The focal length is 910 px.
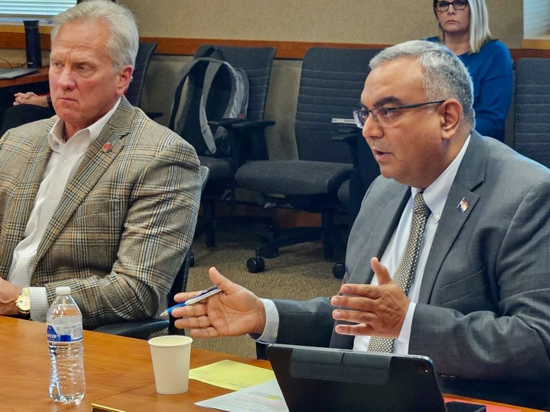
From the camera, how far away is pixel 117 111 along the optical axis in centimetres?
255

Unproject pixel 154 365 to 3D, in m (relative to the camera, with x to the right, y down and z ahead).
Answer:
(-0.22, 0.29, 1.63)

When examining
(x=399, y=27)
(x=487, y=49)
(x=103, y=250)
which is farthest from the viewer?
(x=399, y=27)

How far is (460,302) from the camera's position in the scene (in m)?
1.89

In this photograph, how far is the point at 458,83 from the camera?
2025 millimetres

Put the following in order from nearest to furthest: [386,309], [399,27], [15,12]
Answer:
1. [386,309]
2. [399,27]
3. [15,12]

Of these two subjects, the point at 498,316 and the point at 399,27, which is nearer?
the point at 498,316

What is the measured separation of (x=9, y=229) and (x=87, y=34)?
1.90 feet

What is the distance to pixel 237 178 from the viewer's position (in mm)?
4985

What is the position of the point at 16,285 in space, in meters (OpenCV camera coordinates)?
(-0.67, 0.21, 2.35)

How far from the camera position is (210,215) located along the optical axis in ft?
17.9

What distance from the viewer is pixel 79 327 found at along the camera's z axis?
1.75m

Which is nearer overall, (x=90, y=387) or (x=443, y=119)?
(x=90, y=387)

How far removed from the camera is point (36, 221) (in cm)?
251

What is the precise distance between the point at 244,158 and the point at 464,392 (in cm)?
354

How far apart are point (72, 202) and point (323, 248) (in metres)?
2.93

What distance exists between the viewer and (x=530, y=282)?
1805 millimetres

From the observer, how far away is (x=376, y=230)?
2173mm

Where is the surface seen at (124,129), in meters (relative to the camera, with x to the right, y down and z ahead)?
(-0.41, -0.21, 2.50)

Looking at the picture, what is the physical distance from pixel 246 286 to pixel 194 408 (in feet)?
10.0

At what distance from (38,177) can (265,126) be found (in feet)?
9.11

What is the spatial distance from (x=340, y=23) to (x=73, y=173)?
3.35 metres

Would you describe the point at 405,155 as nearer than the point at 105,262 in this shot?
Yes
